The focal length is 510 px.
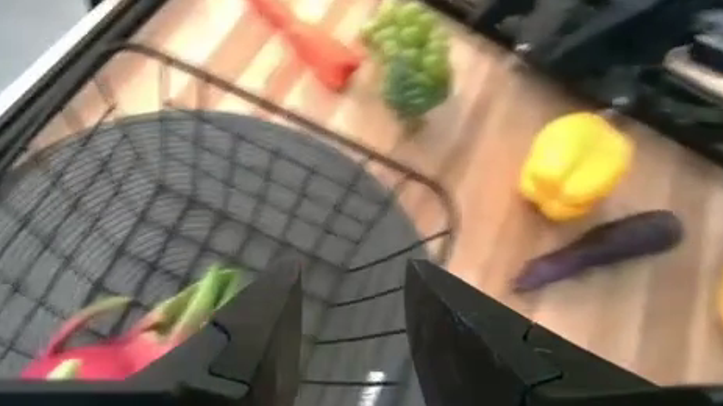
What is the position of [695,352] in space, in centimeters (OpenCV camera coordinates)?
(27.2, 12.2, 43.8)

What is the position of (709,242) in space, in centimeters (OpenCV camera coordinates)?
(31.7, 3.6, 49.0)

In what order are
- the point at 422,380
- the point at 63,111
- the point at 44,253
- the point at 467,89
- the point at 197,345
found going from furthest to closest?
the point at 467,89 → the point at 63,111 → the point at 44,253 → the point at 422,380 → the point at 197,345

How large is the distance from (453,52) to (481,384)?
1.537 ft

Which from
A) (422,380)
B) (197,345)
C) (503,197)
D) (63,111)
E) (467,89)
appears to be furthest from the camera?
(467,89)

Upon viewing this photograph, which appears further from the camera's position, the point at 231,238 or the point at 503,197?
the point at 503,197

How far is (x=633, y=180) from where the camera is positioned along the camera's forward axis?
49.6 centimetres

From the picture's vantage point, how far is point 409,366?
0.368 m

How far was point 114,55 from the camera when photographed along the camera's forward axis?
0.402 meters

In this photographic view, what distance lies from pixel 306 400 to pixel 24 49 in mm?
1481

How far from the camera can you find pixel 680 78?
0.534 metres

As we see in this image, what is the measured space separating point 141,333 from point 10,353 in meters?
0.096

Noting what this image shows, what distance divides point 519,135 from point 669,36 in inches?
6.56

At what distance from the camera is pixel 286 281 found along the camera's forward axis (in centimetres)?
9.0

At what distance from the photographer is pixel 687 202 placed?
50.4cm

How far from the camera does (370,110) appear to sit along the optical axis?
44.8cm

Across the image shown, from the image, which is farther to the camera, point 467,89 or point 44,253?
point 467,89

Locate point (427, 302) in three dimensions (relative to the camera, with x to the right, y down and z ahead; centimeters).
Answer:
(1.1, 1.8, 9.1)

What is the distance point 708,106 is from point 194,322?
0.519 metres

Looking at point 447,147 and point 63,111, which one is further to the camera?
point 447,147

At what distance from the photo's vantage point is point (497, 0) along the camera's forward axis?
32.0 cm

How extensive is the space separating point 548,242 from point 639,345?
0.105 m

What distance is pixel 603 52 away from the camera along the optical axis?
0.307 meters
